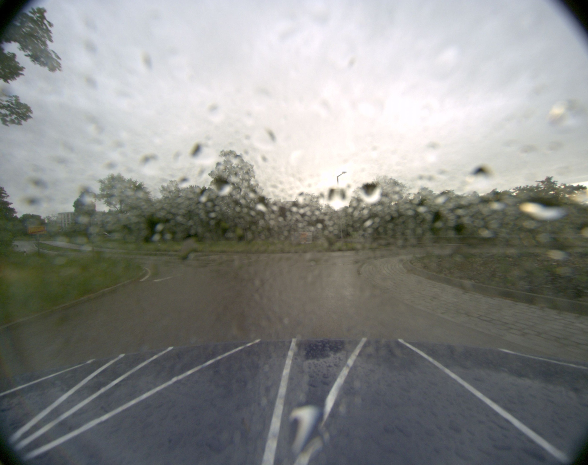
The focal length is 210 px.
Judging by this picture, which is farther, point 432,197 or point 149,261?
point 432,197

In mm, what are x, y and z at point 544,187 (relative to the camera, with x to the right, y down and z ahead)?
(34322, -6464, 28439)

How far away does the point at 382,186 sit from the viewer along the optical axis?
49.8 meters

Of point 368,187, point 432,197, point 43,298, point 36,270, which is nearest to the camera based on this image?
point 43,298

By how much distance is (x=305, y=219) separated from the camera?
7104cm

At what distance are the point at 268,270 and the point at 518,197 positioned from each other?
3504 cm

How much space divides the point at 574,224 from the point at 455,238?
39.4 feet

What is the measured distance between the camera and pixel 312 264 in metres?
12.5

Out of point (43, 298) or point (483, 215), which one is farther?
point (483, 215)

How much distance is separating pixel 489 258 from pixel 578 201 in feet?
106

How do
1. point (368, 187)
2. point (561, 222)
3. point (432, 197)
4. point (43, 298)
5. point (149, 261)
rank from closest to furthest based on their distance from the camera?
point (43, 298) → point (149, 261) → point (561, 222) → point (432, 197) → point (368, 187)

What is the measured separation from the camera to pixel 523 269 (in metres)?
6.81

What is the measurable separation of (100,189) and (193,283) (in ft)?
307

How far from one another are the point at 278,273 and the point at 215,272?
3308mm

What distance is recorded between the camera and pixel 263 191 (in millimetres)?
52154

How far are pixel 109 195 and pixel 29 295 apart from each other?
8774 centimetres

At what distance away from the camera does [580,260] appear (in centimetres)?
745

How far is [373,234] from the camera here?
50313mm

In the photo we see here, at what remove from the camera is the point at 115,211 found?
2948 inches

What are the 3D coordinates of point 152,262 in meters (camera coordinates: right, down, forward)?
(-11.11, 2.13, 16.12)

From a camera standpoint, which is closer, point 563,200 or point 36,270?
point 36,270

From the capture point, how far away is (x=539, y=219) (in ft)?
78.5

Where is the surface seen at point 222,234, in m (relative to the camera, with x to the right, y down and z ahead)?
(-18.32, -0.05, 52.10)
